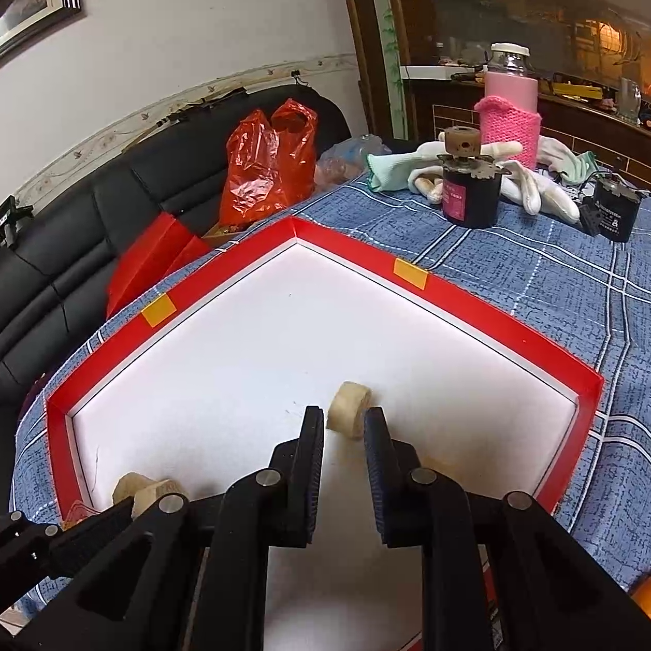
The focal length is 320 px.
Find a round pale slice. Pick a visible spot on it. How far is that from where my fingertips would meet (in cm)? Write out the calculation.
Where the fingertips would meet: at (341, 421), depth ≈ 12.9 cm
Round pale slice: at (349, 410), depth ≈ 13.9 cm
Forward = object depth − fingertip depth = 13.9 − 12.9 = 1.0 cm
Right of the fingertips ≈ 0.4 cm
Down from the fingertips ≈ -0.2 cm
Total distance = √(forward² + right² + down²) = √(1.0² + 0.4² + (-0.2)²) = 1.1 cm
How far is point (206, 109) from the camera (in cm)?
91.2
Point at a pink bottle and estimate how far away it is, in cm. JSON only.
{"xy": [512, 107], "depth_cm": 25.0}
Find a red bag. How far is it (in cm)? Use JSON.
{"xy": [269, 164], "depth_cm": 70.4}
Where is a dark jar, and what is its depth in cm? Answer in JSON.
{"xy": [471, 196], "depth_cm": 24.4}
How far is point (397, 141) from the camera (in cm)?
109.0
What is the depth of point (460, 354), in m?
0.174
